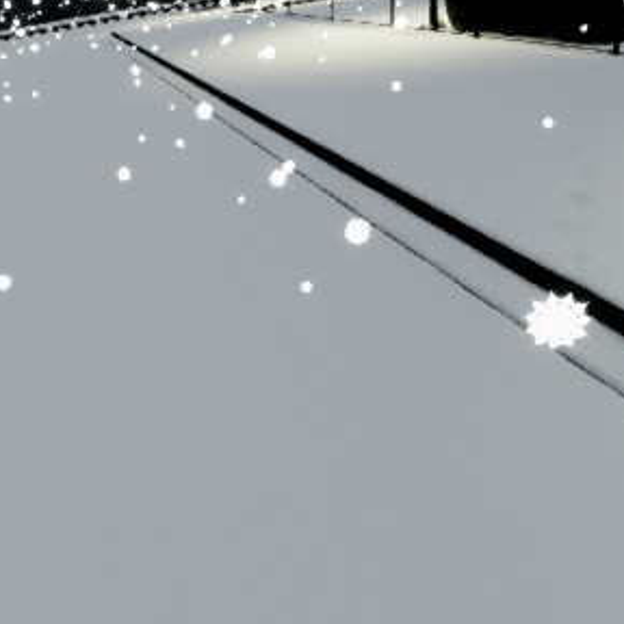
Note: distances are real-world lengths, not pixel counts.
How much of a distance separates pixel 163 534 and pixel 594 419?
2574 mm

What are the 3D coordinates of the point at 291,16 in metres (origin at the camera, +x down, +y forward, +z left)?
(-11.24, 30.48, 1.04)

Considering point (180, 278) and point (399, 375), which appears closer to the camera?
point (399, 375)

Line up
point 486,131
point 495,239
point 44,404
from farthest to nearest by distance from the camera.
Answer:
point 486,131 → point 495,239 → point 44,404

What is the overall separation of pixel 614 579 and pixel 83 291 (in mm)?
5333

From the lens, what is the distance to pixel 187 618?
9.67 ft

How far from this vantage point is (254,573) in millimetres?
3191

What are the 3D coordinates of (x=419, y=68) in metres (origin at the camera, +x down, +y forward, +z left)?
(-4.35, 14.48, -1.90)

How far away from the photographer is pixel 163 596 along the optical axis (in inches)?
121

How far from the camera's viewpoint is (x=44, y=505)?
3781 millimetres

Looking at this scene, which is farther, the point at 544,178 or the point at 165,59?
the point at 165,59

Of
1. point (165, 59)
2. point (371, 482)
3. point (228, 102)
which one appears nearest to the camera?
point (371, 482)

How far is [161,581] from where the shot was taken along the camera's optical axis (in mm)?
3171

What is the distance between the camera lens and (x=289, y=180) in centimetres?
951

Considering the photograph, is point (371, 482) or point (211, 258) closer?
point (371, 482)

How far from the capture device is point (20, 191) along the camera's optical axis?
419 inches

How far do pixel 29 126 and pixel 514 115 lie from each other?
10582 mm

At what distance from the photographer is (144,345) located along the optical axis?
558 cm

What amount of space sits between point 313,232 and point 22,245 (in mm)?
3504

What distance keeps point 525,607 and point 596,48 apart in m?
13.6

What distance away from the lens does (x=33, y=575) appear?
327 centimetres

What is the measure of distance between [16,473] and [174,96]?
14.2m

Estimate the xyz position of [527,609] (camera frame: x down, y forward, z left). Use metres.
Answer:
(1.30, 2.93, -0.94)
